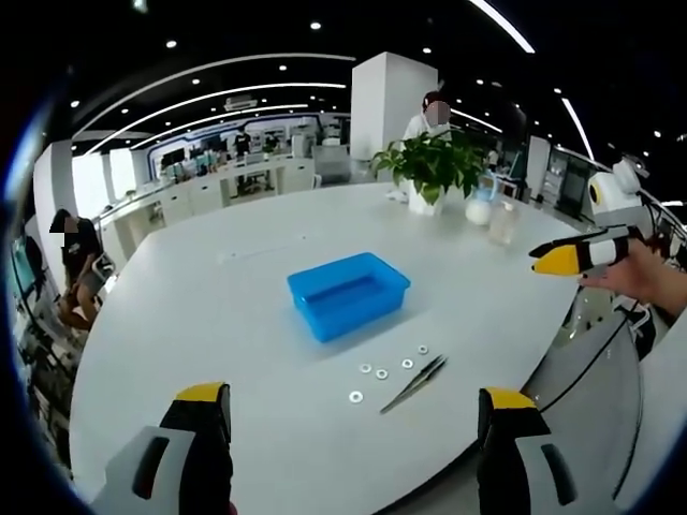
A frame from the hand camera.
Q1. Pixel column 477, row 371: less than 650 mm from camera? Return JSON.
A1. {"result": true}

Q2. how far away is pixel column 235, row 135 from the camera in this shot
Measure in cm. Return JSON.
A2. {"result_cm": 382.0}

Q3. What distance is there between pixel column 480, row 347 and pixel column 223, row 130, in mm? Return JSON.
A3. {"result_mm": 5962}

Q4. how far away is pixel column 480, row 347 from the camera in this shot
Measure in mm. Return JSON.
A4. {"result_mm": 306}

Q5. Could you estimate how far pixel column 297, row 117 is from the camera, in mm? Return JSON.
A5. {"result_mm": 4331}

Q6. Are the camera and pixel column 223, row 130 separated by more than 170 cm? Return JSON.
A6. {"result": true}

